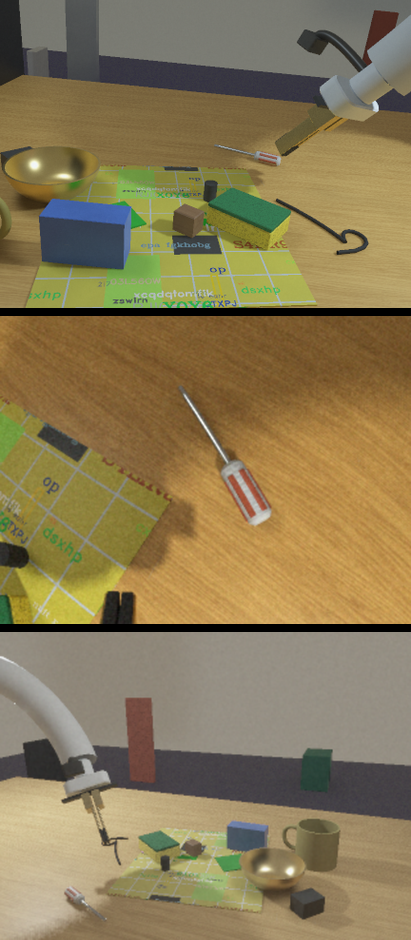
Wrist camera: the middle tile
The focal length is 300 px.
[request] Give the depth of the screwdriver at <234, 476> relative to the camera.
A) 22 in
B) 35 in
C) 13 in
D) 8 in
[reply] D)
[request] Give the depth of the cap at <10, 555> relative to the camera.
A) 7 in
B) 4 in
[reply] A)
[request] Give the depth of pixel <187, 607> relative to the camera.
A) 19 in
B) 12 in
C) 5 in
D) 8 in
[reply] D)
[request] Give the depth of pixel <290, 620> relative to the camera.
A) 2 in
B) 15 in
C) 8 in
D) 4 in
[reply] C)
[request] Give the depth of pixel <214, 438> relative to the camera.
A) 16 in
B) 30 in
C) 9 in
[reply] C)
